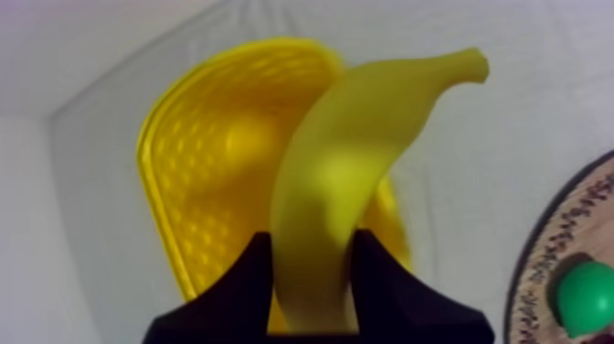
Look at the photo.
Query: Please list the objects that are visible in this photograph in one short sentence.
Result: The photograph shows a banana, a yellow basket, black gripper fingers, and a green object on a round item with a patterned rim.
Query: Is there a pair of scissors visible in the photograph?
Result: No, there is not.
Query: Distance of the point at pixel <586, 300> from the lens?
Result: approx. 22.3 centimetres
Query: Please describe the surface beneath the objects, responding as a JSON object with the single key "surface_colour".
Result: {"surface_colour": "greyish white"}
